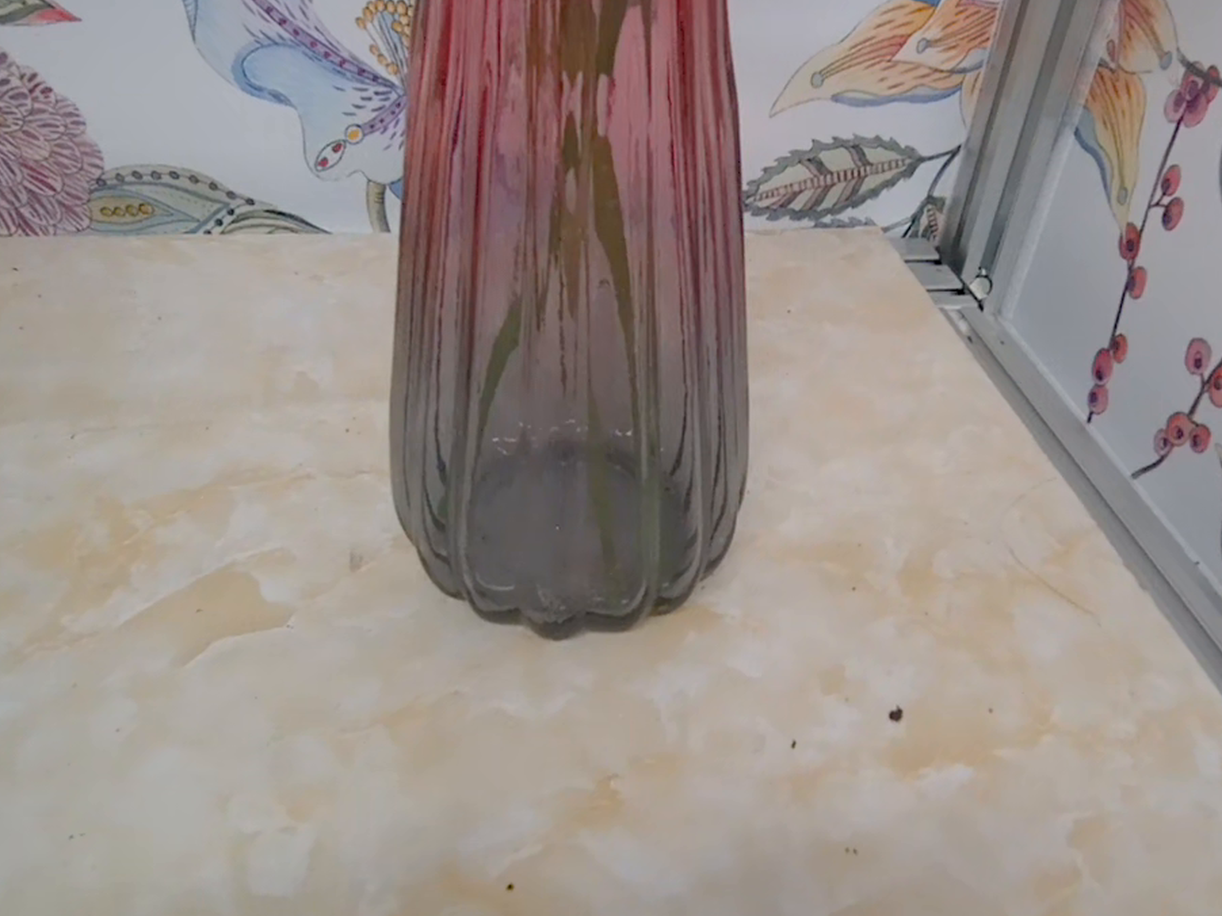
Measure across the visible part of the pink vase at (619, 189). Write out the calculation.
True size ≈ 7.7 cm
Edge pixels: (403, 188), (738, 191)
Size in the image = √((738 − 403)² + (191 − 188)²) = 335 px
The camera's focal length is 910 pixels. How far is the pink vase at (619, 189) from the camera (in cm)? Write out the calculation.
Distance = focal length × true size / size in the image = 910 × 7.7 / 335 = 20.9 cm
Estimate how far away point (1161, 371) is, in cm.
40.7
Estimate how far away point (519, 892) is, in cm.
20.8
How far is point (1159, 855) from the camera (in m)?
0.23
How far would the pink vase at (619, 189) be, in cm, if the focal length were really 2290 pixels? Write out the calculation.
Distance = focal length × true size / size in the image = 2290 × 7.7 / 335 = 52.6 cm
